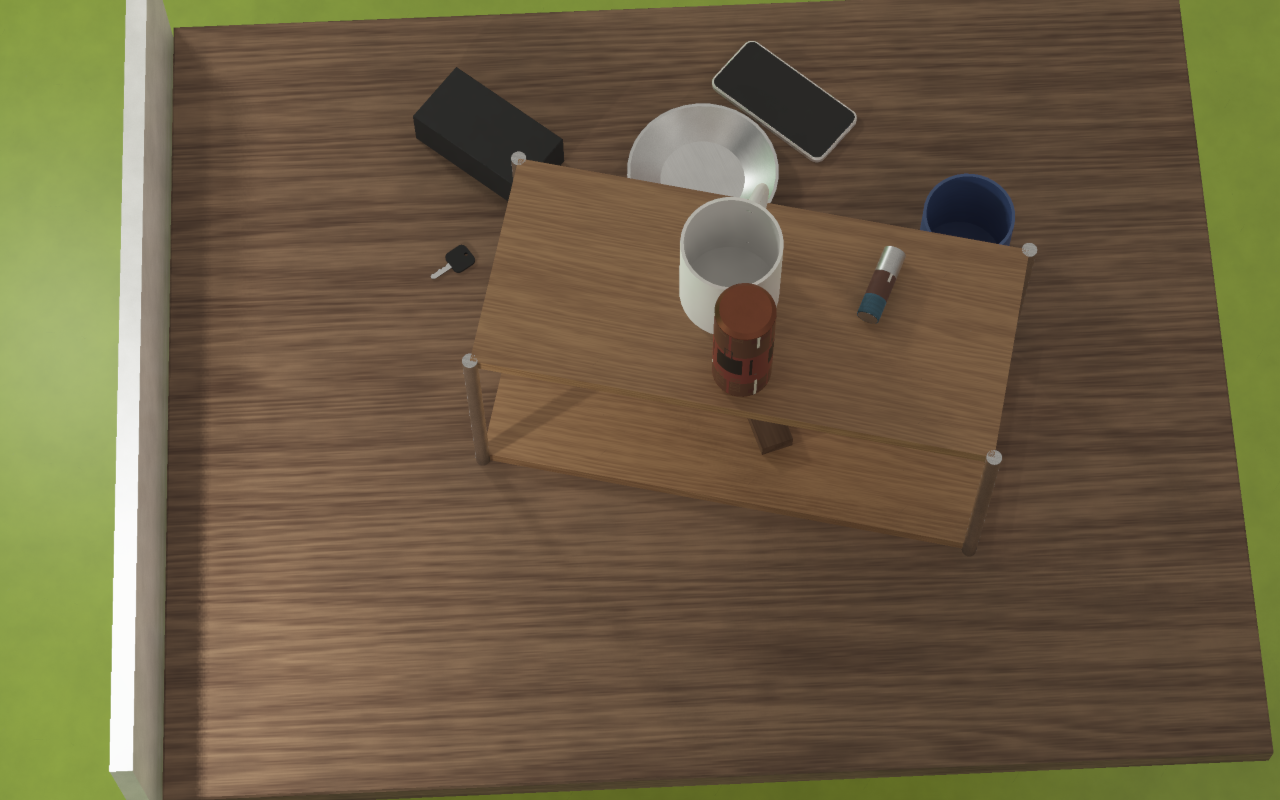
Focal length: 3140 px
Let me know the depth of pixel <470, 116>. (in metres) 3.10
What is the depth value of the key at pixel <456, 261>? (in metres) 3.10
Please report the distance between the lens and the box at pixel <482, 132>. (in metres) 3.10
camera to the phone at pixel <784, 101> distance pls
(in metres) 3.16
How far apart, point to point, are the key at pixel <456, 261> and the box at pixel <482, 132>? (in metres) 0.13
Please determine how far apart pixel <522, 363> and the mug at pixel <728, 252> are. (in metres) 0.21
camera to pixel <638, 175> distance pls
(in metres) 3.12
